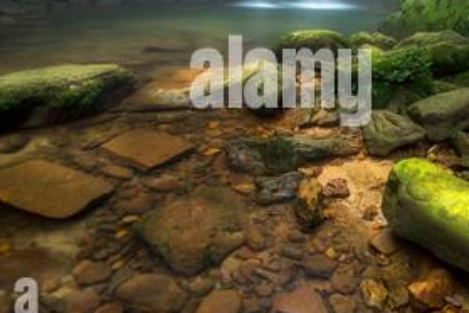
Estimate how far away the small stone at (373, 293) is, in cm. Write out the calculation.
Edges: (373, 279), (373, 308)
Actual size ≈ 18.3 cm
Size in the image = 308 - 279 = 29 px
Focal length ≈ 400 px
Distance = focal length × actual size / size in the image = 400 × 18.3 / 29 = 252.4 cm
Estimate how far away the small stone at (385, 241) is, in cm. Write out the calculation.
Edges: (377, 233), (394, 252)
Actual size ≈ 18.7 cm
Size in the image = √((394 - 377)² + (252 - 233)²) = 25 px
Distance = focal length × actual size / size in the image = 400 × 18.7 / 25 = 299.2 cm
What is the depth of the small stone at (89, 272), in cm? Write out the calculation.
Edges: (71, 272), (113, 272)
Actual size ≈ 27.6 cm
Size in the image = 113 - 71 = 42 px
Distance = focal length × actual size / size in the image = 400 × 27.6 / 42 = 262.9 cm
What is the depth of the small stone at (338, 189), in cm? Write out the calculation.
Edges: (322, 189), (349, 189)
Actual size ≈ 24.1 cm
Size in the image = 349 - 322 = 27 px
Distance = focal length × actual size / size in the image = 400 × 24.1 / 27 = 357.0 cm
